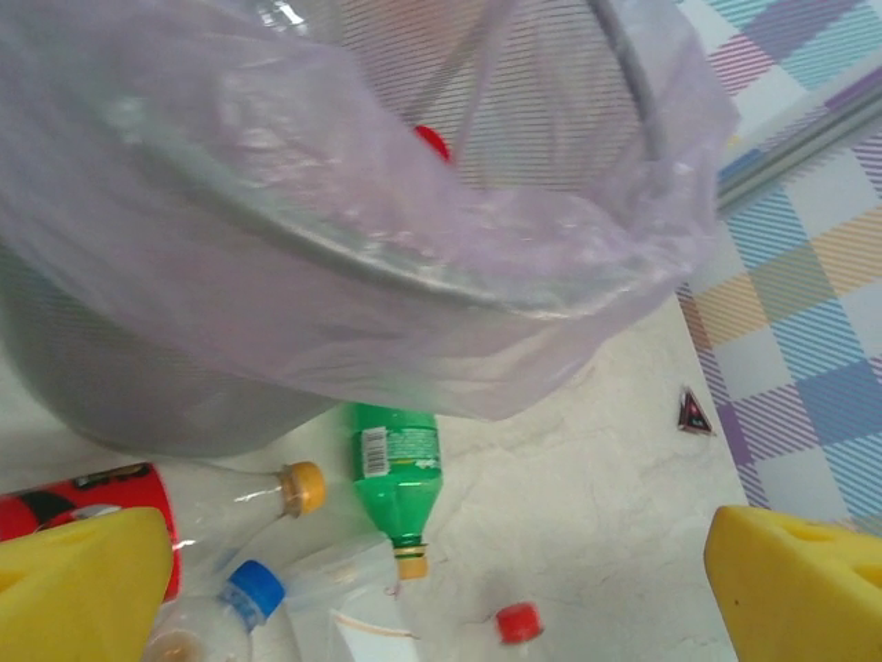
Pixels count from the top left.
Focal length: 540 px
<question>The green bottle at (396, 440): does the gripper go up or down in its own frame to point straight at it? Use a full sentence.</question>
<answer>To aim directly at the green bottle at (396, 440), the end effector must shift, in its own frame, down.</answer>
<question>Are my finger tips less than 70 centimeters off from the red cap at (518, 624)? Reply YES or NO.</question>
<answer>YES.</answer>
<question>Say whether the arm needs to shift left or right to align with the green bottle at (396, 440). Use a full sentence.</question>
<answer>Measured against the claw, the green bottle at (396, 440) lies left.</answer>
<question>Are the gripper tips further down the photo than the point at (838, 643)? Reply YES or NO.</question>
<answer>NO.</answer>
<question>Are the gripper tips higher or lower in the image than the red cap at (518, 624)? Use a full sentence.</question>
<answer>The gripper tips are higher in the image.</answer>
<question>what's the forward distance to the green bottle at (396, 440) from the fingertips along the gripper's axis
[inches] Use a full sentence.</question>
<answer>The axial distance from the jaws to the green bottle at (396, 440) is 8.7 inches.</answer>
